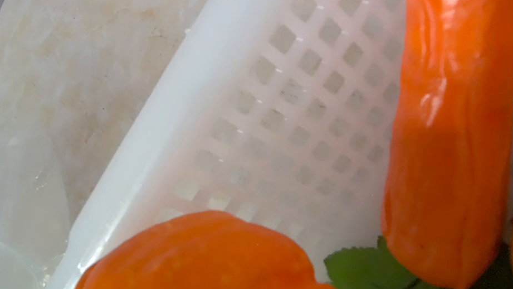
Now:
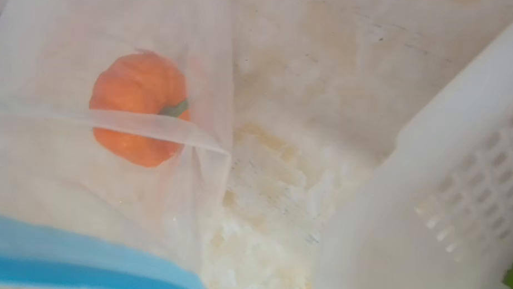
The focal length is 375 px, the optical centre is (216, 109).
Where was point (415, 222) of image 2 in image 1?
out of view
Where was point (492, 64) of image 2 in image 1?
[138, 143]
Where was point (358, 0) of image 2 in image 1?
[188, 30]
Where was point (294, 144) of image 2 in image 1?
hidden
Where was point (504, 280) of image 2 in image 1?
out of view
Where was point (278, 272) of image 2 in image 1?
out of view
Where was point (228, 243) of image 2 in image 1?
out of view
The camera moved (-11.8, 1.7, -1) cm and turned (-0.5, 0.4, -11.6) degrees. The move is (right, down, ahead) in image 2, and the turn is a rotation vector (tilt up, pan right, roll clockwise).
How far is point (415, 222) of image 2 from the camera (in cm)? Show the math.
Same point in image 1: out of view, so can't triangulate
Depth ≈ 13.4 cm
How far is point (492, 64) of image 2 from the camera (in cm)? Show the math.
Same point in image 1: (138, 143)
Lens distortion: small
With the camera's turn undone = (138, 143) rotated by (0.5, -0.4, 11.6) degrees = (130, 123)
Shift in x = 130 - 492 = -362 px
Pixels from centre = 130 - 216 = -86 px
Depth = (focal length × move right - pixels from centre × move ahead) / shift = (375 × (-11.8) - (-86) × (-1)) / (-362) = (-4425 - 86) / (-362) = -4511 / (-362) = 12.5 cm
